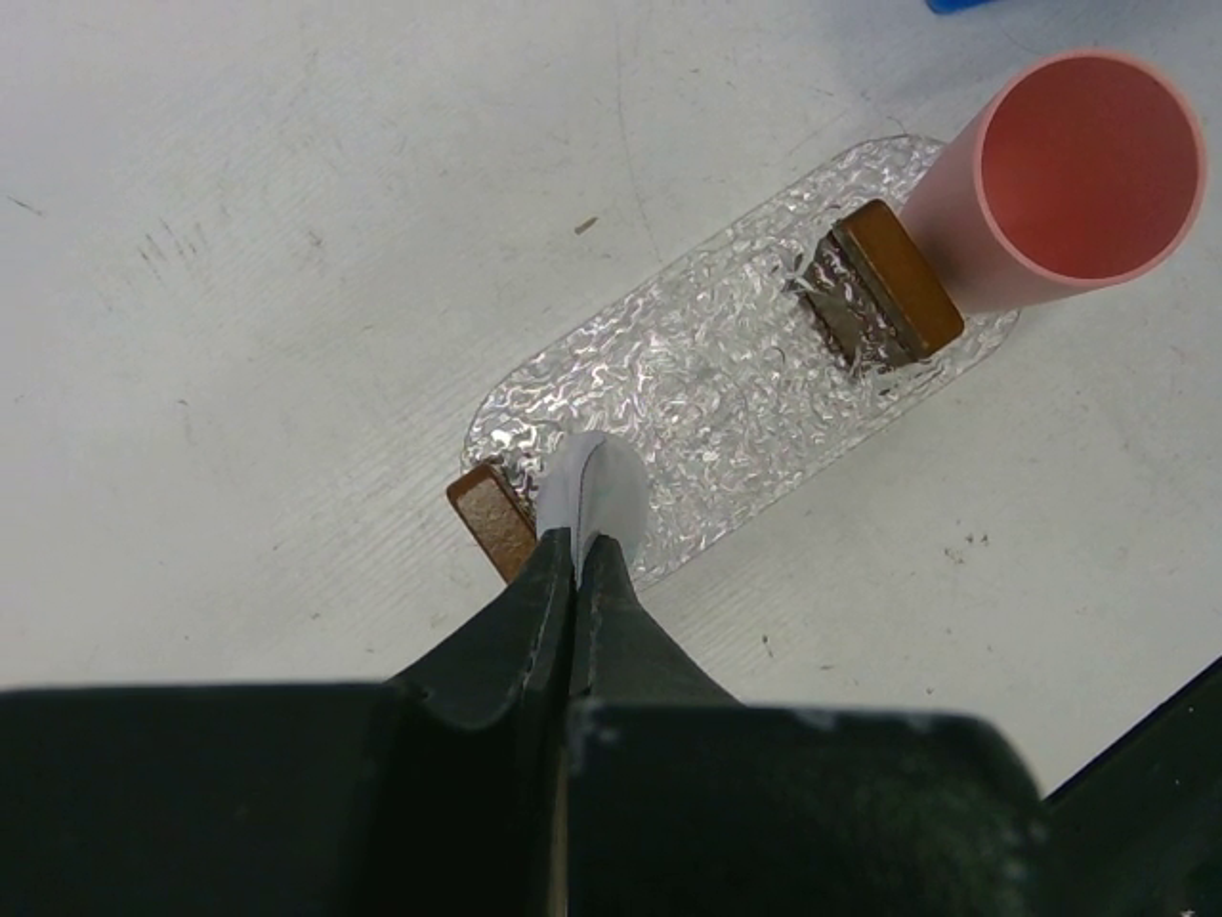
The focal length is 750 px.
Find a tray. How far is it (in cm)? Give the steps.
Location: (724, 392)
Opposite edges: (672, 262), (814, 475)
Size in pixels = sqrt((814 - 672)^2 + (475 - 262)^2) = 256 px
True size: about 11.9 cm
Depth = focal length * true size / size in pixels = 750 * 11.9 / 256 = 34.9 cm
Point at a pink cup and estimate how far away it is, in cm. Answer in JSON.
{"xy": [1072, 172], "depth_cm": 29.1}
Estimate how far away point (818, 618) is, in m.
0.350
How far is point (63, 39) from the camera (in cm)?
34.3
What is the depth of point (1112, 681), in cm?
35.3
